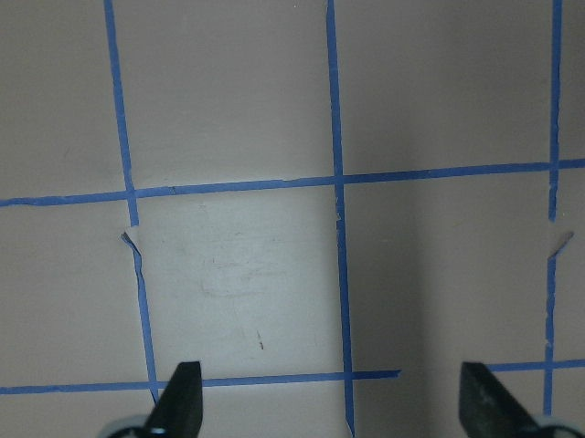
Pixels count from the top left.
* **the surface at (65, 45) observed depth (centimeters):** 46.4
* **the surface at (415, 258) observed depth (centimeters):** 49.2
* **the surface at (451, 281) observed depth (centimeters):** 49.5
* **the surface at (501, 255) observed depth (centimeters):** 48.9
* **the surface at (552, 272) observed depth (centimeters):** 49.1
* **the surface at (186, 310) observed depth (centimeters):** 50.8
